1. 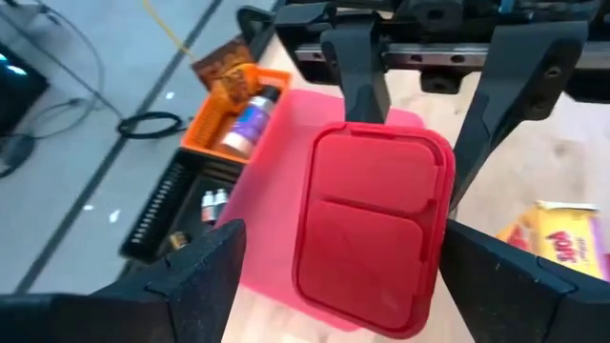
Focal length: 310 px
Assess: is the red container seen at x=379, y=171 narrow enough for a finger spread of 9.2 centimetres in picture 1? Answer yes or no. yes
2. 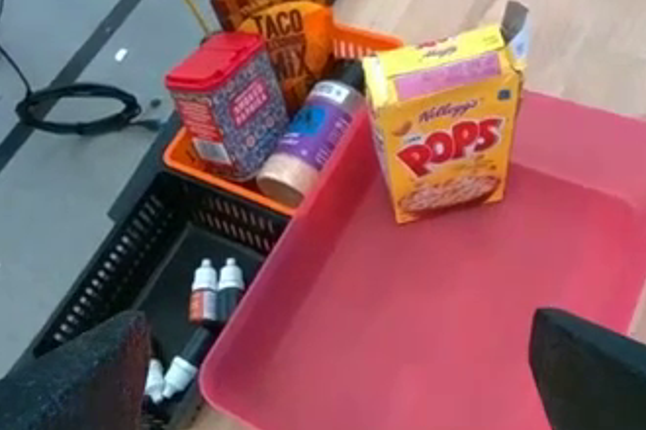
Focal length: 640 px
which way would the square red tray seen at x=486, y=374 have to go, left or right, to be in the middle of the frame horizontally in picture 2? left
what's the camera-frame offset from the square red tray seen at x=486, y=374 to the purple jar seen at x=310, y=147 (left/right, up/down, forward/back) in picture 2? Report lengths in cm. left by 10.1 centimetres / up by 13.9 centimetres / forward by 4.7 centimetres
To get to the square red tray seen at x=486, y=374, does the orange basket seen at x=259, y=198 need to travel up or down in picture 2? down
